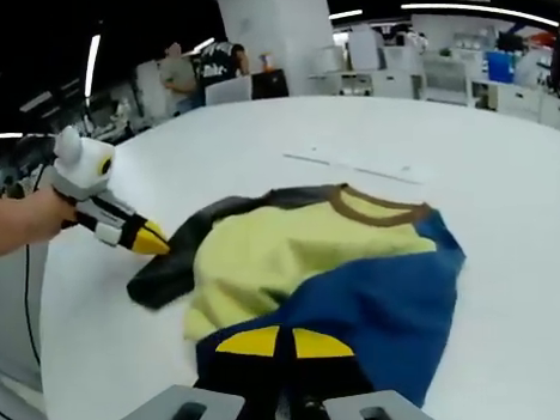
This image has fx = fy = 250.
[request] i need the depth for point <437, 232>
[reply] It's 233 millimeters away.
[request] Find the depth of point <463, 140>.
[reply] Roughly 428 millimeters.
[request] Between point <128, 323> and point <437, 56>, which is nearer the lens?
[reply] It looks like point <128, 323> is nearer.
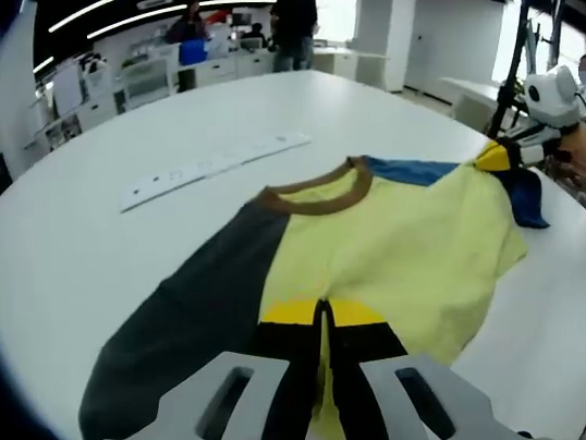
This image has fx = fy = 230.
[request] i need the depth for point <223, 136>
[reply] It's 357 millimeters away.
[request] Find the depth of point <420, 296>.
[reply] Roughly 131 millimeters.
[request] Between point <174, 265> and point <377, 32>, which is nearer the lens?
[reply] It looks like point <174, 265> is nearer.
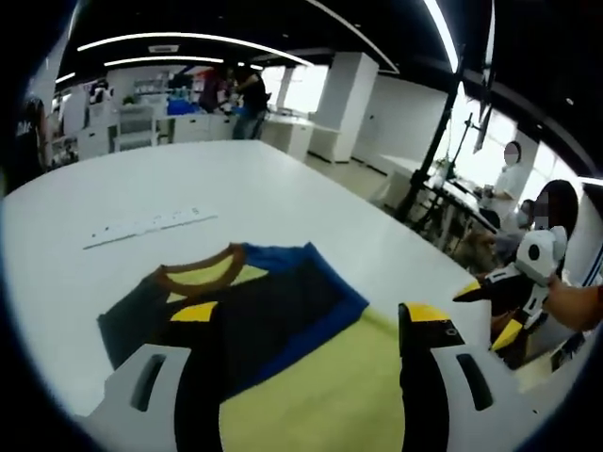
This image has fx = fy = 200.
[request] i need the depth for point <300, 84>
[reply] It's 4357 millimeters away.
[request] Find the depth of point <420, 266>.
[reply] Roughly 386 millimeters.
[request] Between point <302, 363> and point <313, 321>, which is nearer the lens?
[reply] It looks like point <302, 363> is nearer.
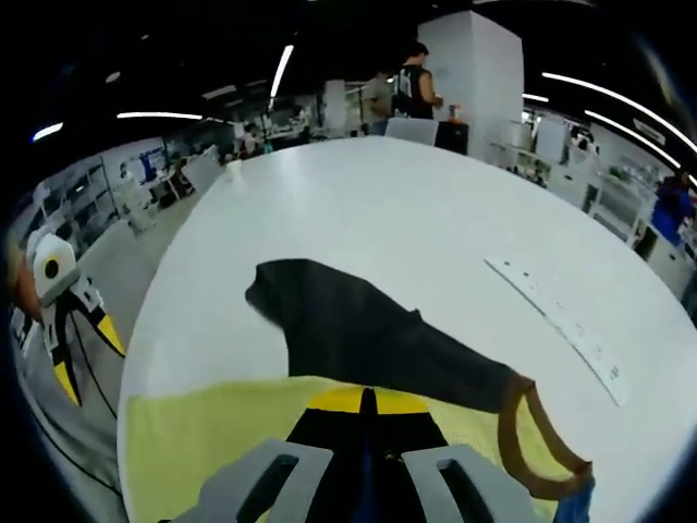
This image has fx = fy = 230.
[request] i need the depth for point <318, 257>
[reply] It's 328 millimeters away.
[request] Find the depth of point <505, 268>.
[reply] Roughly 283 millimeters.
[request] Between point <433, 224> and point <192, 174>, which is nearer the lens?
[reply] It looks like point <433, 224> is nearer.
